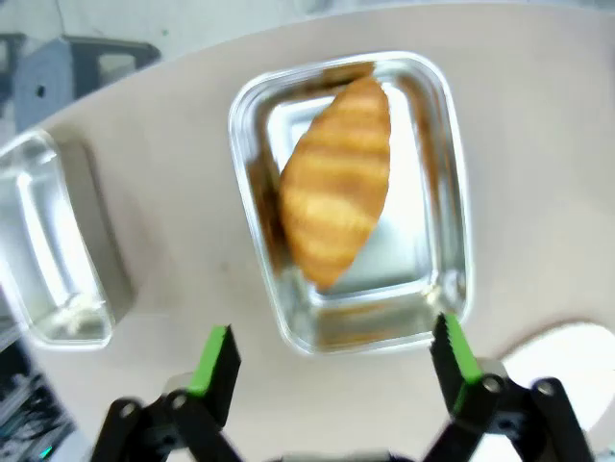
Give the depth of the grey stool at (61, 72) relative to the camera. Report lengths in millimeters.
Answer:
659mm
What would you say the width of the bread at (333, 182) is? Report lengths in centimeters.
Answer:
6.4cm
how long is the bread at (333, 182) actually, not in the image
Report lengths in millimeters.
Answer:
126mm
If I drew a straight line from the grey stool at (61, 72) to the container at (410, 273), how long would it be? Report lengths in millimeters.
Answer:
925mm
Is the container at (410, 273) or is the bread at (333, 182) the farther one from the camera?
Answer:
the container
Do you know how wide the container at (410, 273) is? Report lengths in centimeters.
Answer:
13.2cm
